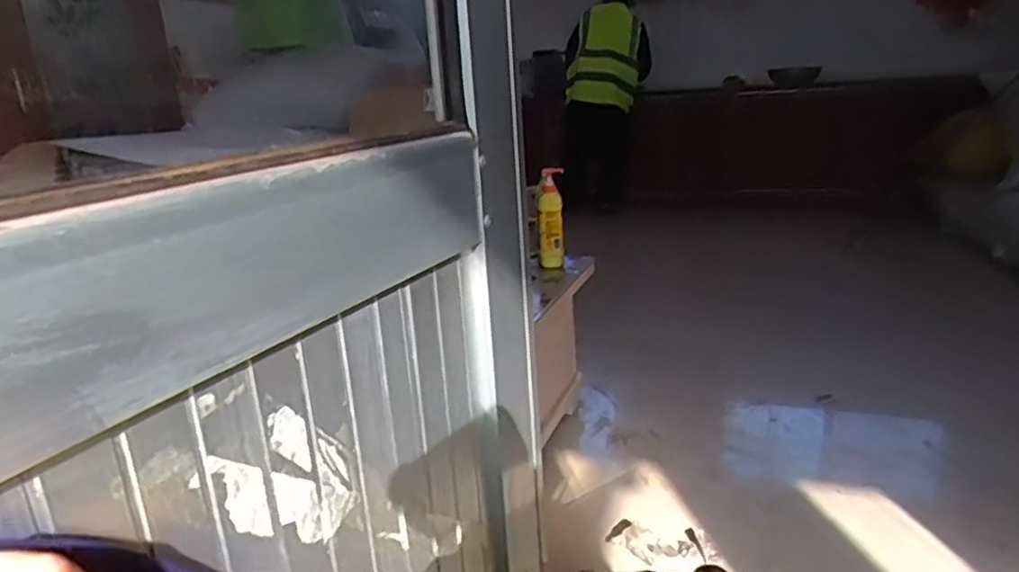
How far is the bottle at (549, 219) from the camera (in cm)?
176.4
